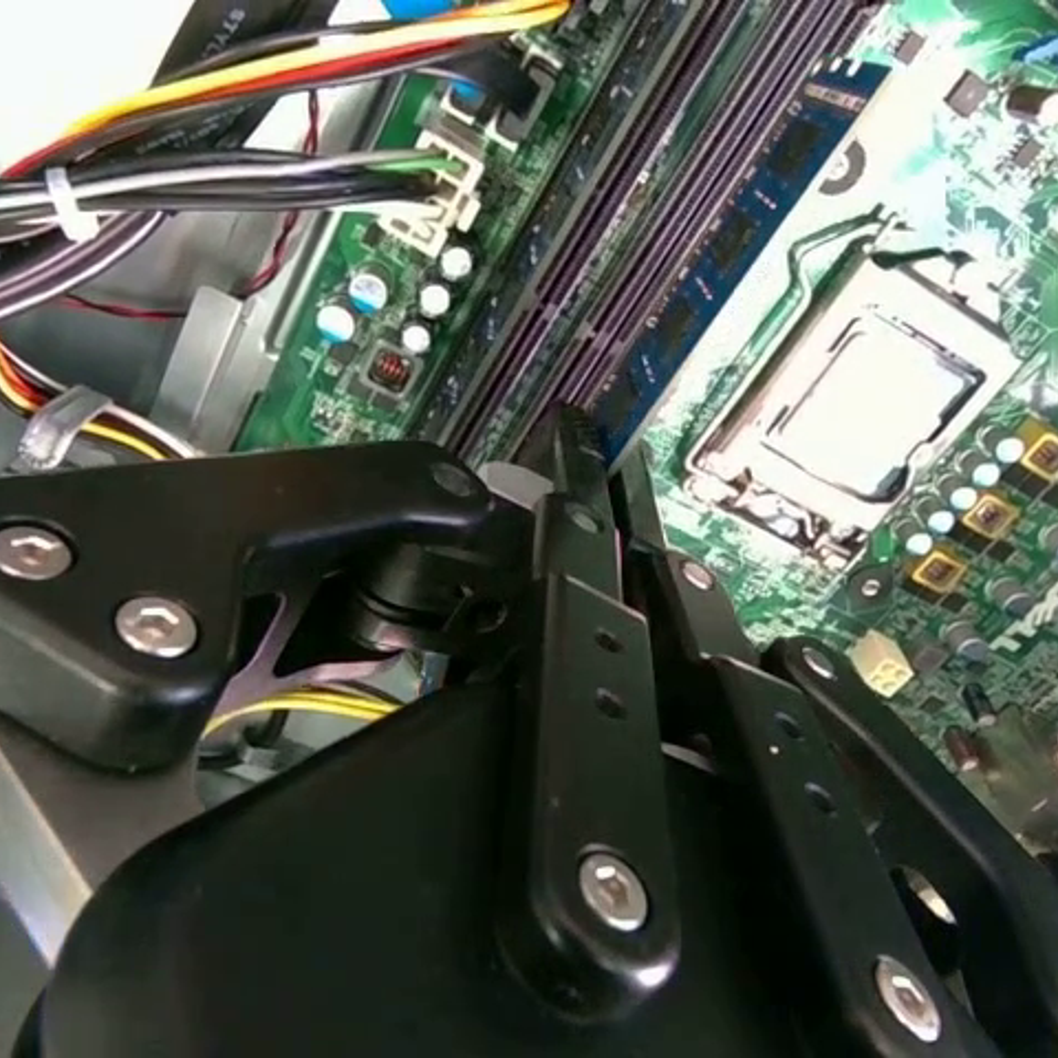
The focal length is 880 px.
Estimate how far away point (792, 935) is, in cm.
7.3
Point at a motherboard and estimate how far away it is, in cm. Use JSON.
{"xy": [867, 265], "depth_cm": 17.7}
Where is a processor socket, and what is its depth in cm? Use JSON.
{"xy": [891, 364], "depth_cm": 18.7}
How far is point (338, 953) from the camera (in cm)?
6.0
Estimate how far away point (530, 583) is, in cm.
11.3
